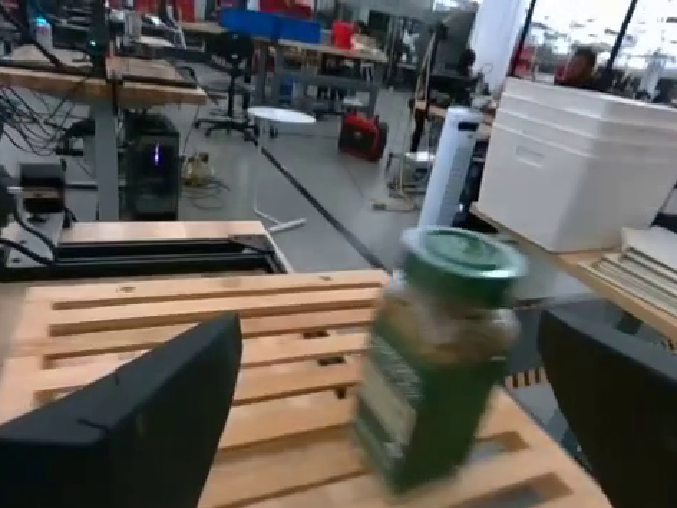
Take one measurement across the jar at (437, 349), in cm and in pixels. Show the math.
Actual span ≈ 11.3 cm
Endpoints: (391, 489), (476, 233)
Span in pixels = √((476 - 391)² + (489 - 233)²) = 270 px
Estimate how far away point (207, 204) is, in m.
2.705
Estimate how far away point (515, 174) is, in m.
1.021
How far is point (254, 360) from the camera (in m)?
0.261
